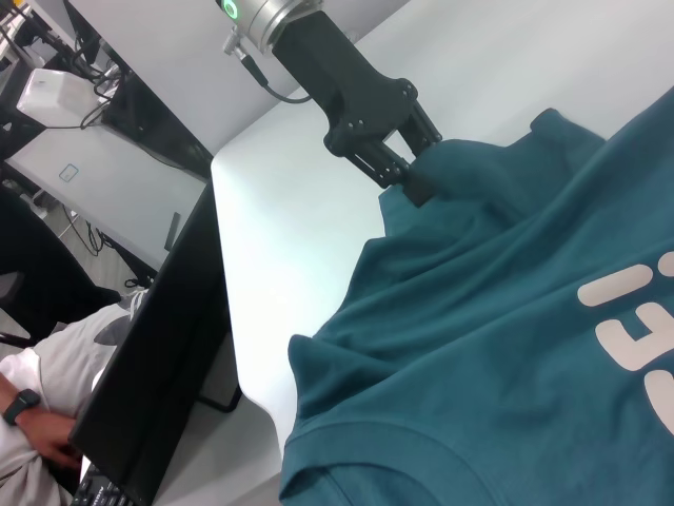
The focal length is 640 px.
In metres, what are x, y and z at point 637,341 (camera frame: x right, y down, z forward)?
(0.131, 0.038, 0.287)

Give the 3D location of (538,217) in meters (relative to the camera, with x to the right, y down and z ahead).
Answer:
(0.116, -0.023, 0.379)

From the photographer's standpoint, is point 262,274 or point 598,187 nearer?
point 598,187

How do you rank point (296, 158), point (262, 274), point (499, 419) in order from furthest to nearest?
point (296, 158), point (262, 274), point (499, 419)

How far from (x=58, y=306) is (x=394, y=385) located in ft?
4.950

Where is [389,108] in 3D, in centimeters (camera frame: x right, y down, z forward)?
(3.1, -9.8, 42.5)

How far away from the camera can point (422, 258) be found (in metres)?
0.412

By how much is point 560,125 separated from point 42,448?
104.6 cm

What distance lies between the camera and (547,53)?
503 millimetres

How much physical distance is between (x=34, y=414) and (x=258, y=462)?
2.097 feet

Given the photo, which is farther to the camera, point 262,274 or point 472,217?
point 262,274

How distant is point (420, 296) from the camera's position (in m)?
0.389

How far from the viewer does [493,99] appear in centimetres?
50.5

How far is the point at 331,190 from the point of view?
56.1 cm

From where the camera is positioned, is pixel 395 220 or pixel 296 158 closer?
pixel 395 220

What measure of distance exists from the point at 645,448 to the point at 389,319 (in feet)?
0.539

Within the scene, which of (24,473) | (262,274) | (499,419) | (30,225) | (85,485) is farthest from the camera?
(30,225)

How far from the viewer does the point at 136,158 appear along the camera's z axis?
1683mm

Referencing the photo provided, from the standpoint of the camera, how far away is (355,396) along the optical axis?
0.375m

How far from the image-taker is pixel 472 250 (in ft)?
1.280

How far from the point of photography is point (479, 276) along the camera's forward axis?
36.9 cm

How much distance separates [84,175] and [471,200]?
1.463 m

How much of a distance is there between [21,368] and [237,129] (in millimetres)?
744
